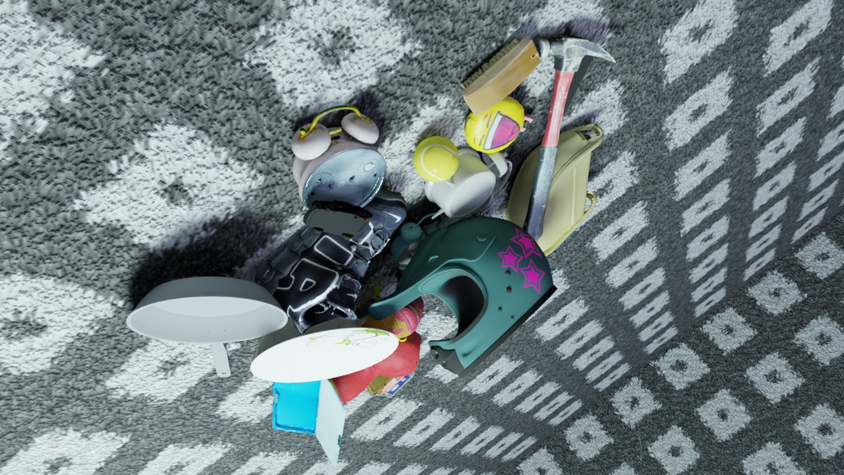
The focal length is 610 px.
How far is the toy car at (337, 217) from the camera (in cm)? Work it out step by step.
Edge pixels: (307, 210), (365, 227)
True size ~ 7.7 cm
Size in pixels = sqrt((365 - 307)**2 + (227 - 210)**2) = 60 px
Depth = focal length * true size / size in pixels = 610 * 7.7 / 60 = 78.3 cm
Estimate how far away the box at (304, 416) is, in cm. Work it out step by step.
Edge pixels: (330, 381), (330, 463)
True size ~ 15.3 cm
Size in pixels = 463 - 381 = 82 px
Depth = focal length * true size / size in pixels = 610 * 15.3 / 82 = 113.8 cm
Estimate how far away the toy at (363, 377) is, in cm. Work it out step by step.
Edge pixels: (336, 390), (421, 342)
True size ~ 19.1 cm
Size in pixels = sqrt((421 - 336)**2 + (390 - 342)**2) = 98 px
Depth = focal length * true size / size in pixels = 610 * 19.1 / 98 = 118.9 cm
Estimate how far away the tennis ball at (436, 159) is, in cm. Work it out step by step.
Edge pixels: (436, 135), (436, 182)
True size ~ 6.7 cm
Size in pixels = 182 - 135 = 47 px
Depth = focal length * true size / size in pixels = 610 * 6.7 / 47 = 87.0 cm
